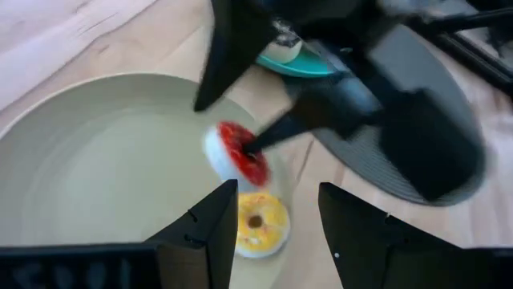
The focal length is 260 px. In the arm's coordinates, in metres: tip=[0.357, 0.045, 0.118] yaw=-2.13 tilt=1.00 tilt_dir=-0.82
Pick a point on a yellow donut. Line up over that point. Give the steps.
Yellow donut: pixel (264, 221)
Going straight down, the gripper lands at: (220, 248)
Gap right in the image ≈ 0.027 m
Gap up in the image ≈ 0.017 m
Image right, in the arm's axes = (cos(yaw), sin(yaw)) = (cos(-2.13), sin(-2.13)) = (-0.531, -0.848)
Image up, in the arm's axes = (-sin(yaw), cos(yaw)) = (0.848, -0.531)
Move = gap right × image right + gap up × image up = 0.027 × (-0.531, -0.848) + 0.017 × (0.848, -0.531) = (0.000, -0.032) m
Goal = tip + move = (0.357, 0.045) + (0.000, -0.032) = (0.357, 0.013) m
Length of the move = √(0.000² + (-0.032)²) = 0.032 m
Lined up before the move (within 0.02 m)? 0.032 ≥ 0.02, so no
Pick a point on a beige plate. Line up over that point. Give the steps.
Beige plate: pixel (106, 172)
Going straight down, the gripper lands at: (220, 248)
Gap right in the image ≈ -0.089 m
Gap up in the image ≈ 0.044 m
Image right, in the arm's axes = (cos(yaw), sin(yaw)) = (cos(-2.13), sin(-2.13)) = (-0.531, -0.848)
Image up, in the arm's axes = (-sin(yaw), cos(yaw)) = (0.848, -0.531)
Move = gap right × image right + gap up × image up = -0.089 × (-0.531, -0.848) + 0.044 × (0.848, -0.531) = (0.085, 0.052) m
Goal = tip + move = (0.357, 0.045) + (0.085, 0.052) = (0.442, 0.097) m
Length of the move = √(0.085² + 0.052²) = 0.100 m
Lined up before the move (within 0.02 m)? 0.100 ≥ 0.02, so no
